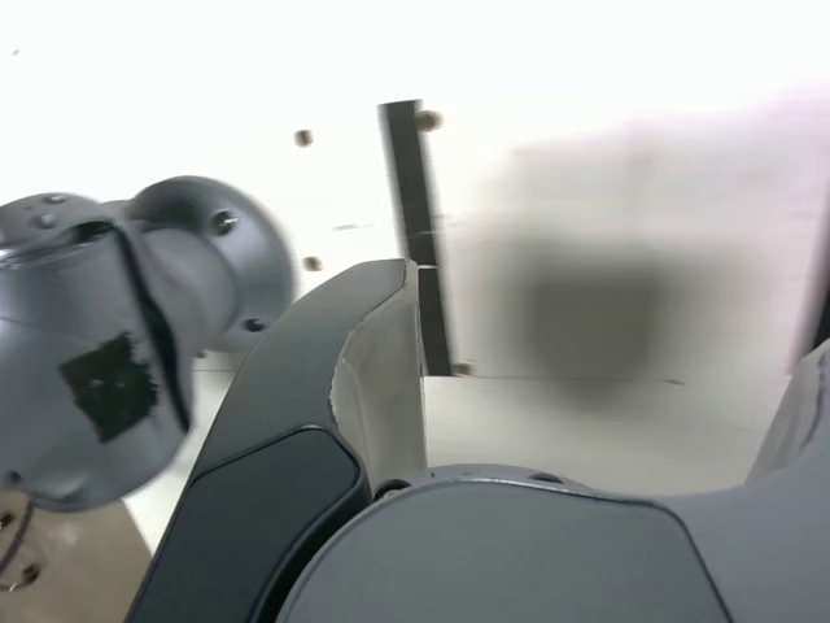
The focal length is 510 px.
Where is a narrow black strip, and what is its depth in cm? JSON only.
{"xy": [402, 136], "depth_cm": 23.7}
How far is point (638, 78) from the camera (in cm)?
20.5
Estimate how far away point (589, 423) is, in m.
0.288
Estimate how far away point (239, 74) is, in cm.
24.0
